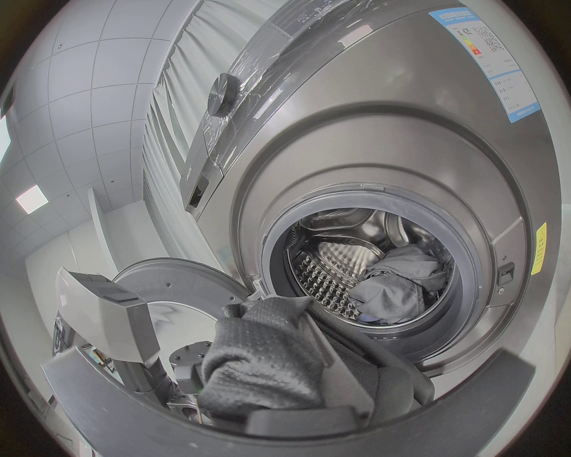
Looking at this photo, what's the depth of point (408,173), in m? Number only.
0.103
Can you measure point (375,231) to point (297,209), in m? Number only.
0.319
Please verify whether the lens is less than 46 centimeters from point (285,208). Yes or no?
yes
